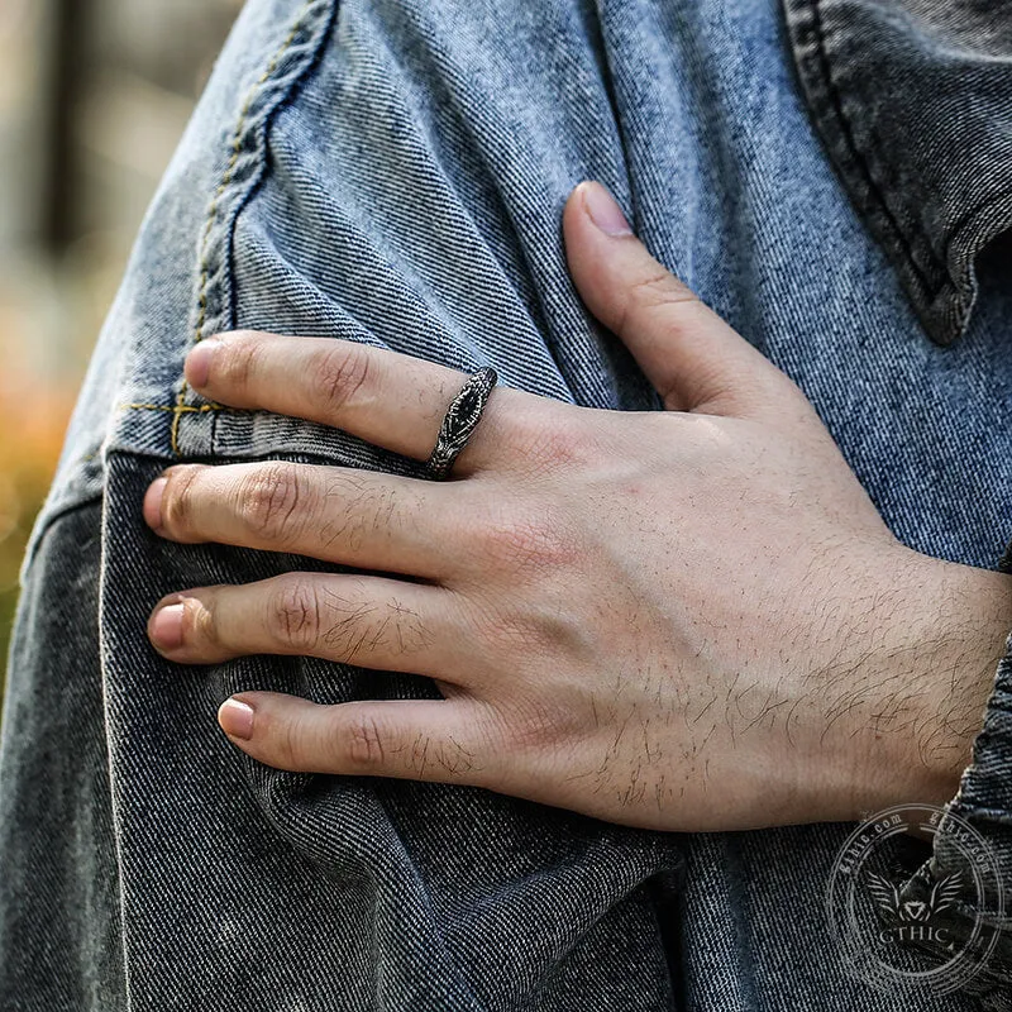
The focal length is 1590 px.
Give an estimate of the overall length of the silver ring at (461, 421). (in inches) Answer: 1 inch
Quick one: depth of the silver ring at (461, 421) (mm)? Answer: 315 millimeters
